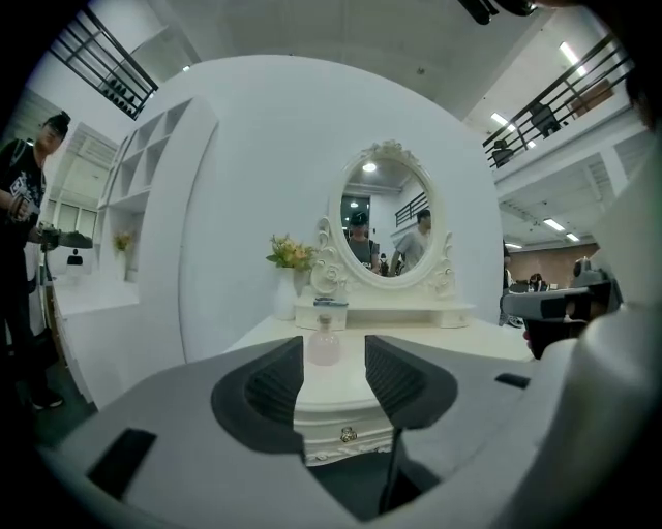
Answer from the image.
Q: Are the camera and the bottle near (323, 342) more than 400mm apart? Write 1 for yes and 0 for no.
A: 0
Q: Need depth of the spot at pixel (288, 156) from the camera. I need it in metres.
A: 0.657
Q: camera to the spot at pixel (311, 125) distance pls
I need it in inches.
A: 26.1
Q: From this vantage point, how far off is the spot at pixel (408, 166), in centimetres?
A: 65.2
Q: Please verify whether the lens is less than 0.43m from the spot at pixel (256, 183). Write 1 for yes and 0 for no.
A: 0
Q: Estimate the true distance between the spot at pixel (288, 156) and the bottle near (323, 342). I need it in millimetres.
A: 792
